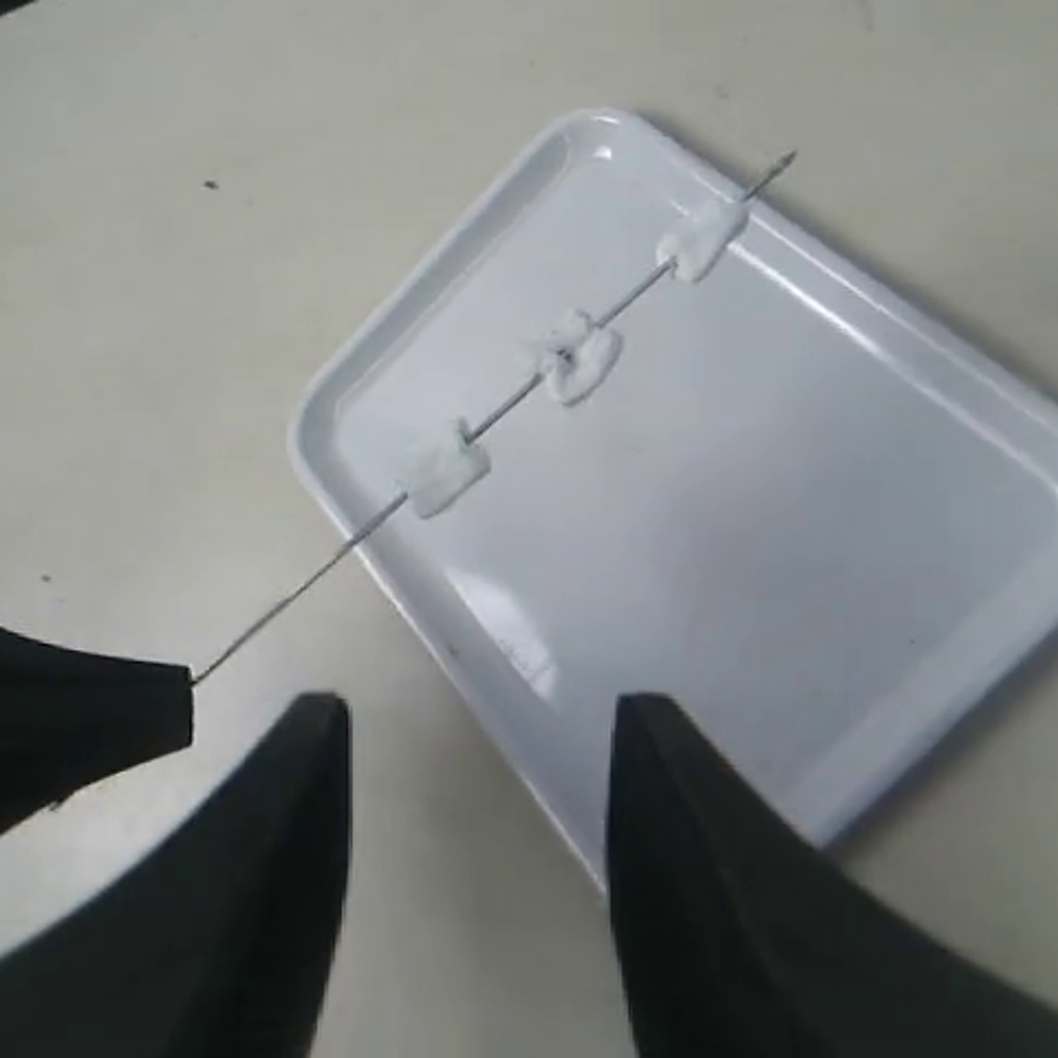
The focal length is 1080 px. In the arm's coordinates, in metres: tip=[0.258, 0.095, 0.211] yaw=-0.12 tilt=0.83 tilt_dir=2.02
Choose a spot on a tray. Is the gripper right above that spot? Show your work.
Tray: at (812, 519)
Going straight down, the gripper lands at: (872, 815)
Gap right in the image ≈ -0.011 m
Gap up in the image ≈ 0.088 m
Image right, in the arm's axes = (cos(yaw), sin(yaw)) = (cos(-0.12), sin(-0.12)) = (0.993, -0.120)
Image up, in the arm's axes = (-sin(yaw), cos(yaw)) = (0.120, 0.993)
Move = gap right * image right + gap up * image up = -0.011 * (0.993, -0.120) + 0.088 * (0.120, 0.993) = (0.000, 0.089) m
New position = tip + move = (0.258, 0.095) + (0.000, 0.089) = (0.258, 0.184) m
Distance to move = sqrt(0.000^2 + 0.089^2) = 0.089 m
Lined up (within 0.02 m)? 0.089 >= 0.02, so no
